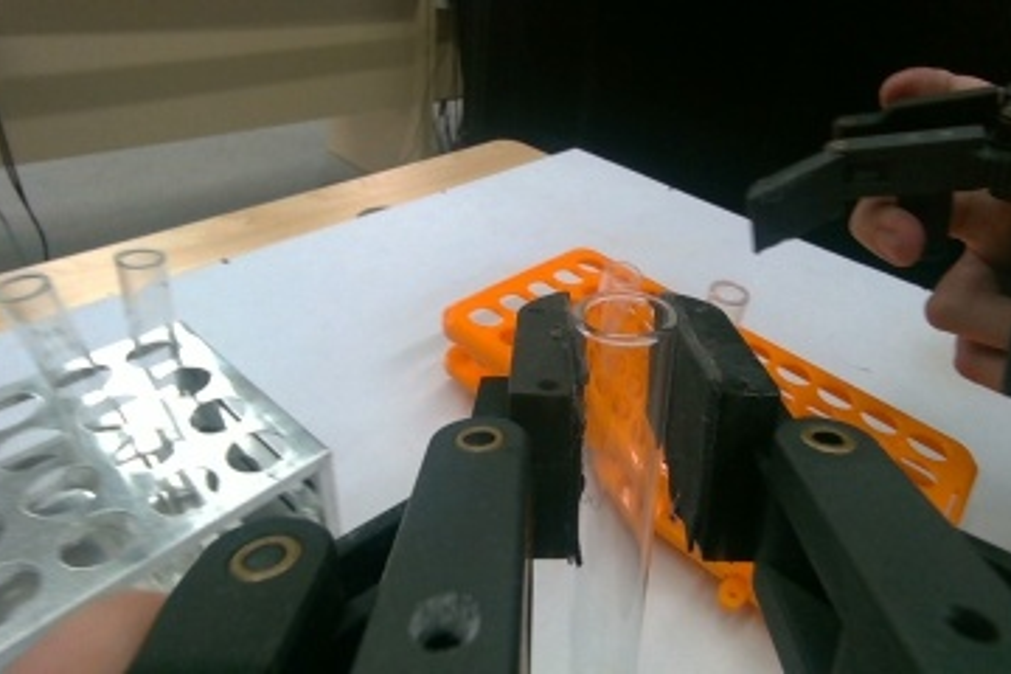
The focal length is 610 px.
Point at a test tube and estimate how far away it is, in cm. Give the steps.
Position in the image: (26, 296)
Edge pixels: (14, 279), (74, 371)
Size in pixels = sqrt((74 - 14)^2 + (371 - 279)^2) = 110 px
True size: about 3.4 cm
Depth = focal length * true size / size in pixels = 610 * 3.4 / 110 = 18.9 cm
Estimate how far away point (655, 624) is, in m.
0.246
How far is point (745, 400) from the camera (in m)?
0.077
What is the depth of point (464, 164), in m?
0.654
